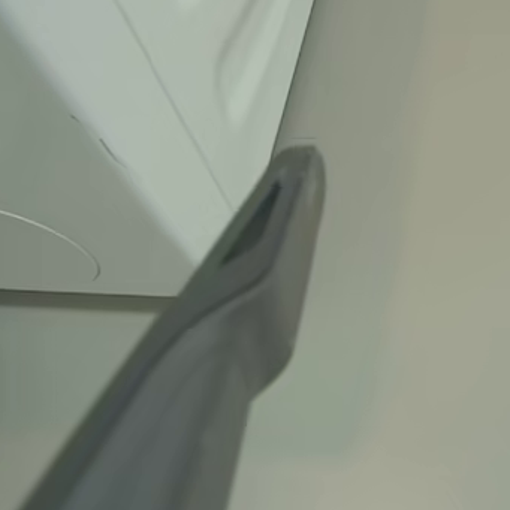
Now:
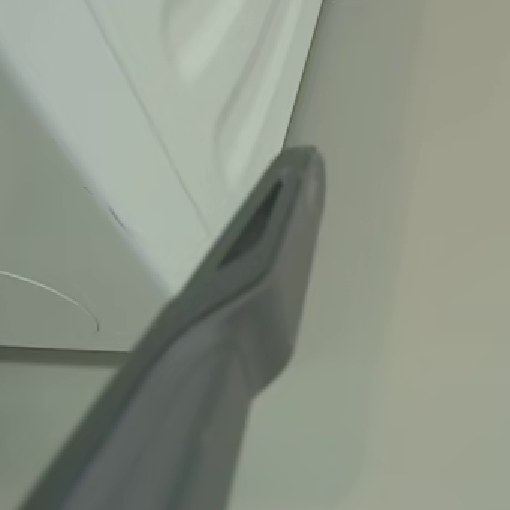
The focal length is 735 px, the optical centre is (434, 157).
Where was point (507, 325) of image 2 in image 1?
out of view
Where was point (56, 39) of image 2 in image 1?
out of view
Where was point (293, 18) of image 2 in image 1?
out of view
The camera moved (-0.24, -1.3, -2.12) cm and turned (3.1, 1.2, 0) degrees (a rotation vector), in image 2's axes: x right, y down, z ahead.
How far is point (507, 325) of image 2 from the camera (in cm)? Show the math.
Match in image 1: out of view, so can't triangulate
Depth by eye ≈ 48.2 cm
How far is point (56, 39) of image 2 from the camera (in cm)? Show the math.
Match in image 1: out of view, so can't triangulate
Depth by eye ≈ 28.5 cm
